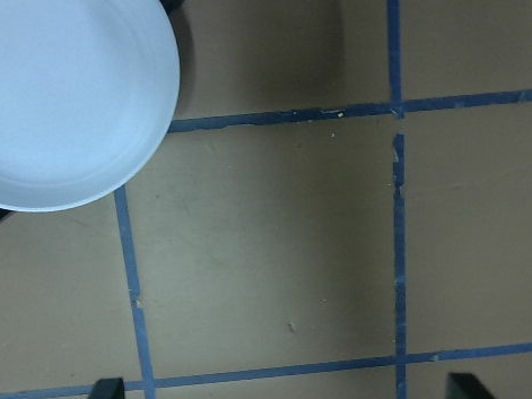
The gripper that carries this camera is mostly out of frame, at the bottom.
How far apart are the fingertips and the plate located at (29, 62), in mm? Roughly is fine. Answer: I'd put it at 336 millimeters.
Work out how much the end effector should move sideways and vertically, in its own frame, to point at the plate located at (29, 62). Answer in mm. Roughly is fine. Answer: You'd move 174 millimeters to the left and 135 millimeters up.
